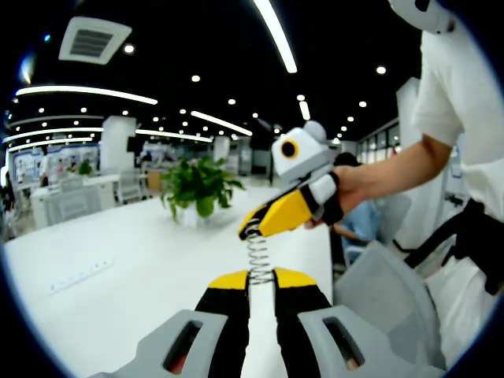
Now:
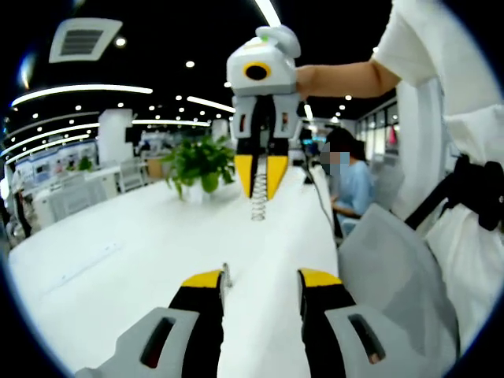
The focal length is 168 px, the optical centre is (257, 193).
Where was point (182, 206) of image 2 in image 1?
[176, 228]
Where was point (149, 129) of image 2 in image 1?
[151, 140]
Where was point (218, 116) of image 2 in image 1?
[221, 132]
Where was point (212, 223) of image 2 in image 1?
[205, 249]
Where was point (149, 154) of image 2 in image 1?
[150, 166]
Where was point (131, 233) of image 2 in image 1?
[123, 251]
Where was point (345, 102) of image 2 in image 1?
[347, 123]
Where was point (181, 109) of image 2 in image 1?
[185, 123]
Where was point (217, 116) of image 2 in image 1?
[220, 132]
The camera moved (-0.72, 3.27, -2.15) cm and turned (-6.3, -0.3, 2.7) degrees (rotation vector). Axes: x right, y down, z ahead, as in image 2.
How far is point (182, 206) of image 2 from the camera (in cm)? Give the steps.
Same point in image 1: (176, 228)
Lens distortion: too large to triangulate
Depth ~ 68.0 cm
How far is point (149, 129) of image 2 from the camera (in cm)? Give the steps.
Same point in image 1: (151, 140)
Lens distortion: too large to triangulate
Depth ~ 471.3 cm
